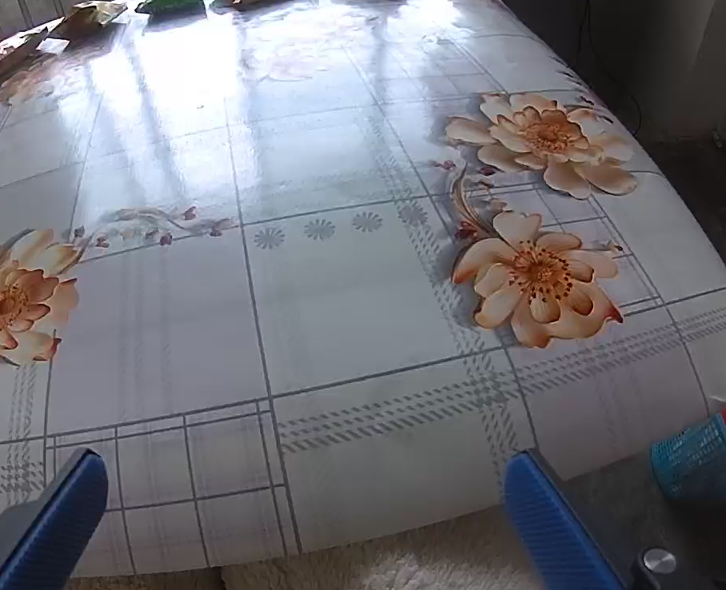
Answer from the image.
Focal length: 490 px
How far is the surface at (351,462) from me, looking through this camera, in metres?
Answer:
I'd estimate 0.177 m.
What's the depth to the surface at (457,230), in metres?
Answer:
It's roughly 0.249 m from the lens.
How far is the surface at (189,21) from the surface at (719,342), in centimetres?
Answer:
Roughly 54.1 cm.
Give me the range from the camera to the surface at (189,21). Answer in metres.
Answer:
Roughly 0.450 m.
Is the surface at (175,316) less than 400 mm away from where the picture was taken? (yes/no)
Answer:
Yes
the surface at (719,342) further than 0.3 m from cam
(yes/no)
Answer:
No
